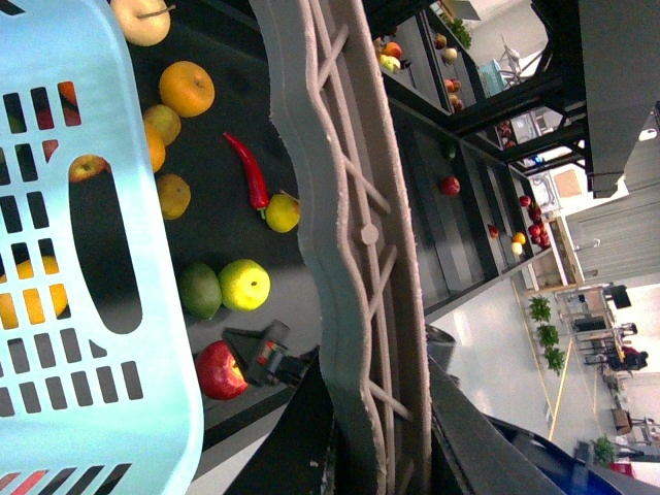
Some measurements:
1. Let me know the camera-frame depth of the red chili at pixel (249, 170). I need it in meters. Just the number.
0.713
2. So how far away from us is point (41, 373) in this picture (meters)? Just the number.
0.253
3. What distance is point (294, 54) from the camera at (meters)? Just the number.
0.069
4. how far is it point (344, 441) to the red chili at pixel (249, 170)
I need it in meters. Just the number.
0.682
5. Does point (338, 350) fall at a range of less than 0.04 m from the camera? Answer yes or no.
no
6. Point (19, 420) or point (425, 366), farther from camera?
point (19, 420)
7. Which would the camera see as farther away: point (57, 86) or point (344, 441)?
point (57, 86)
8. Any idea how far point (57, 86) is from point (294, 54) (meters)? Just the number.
0.233
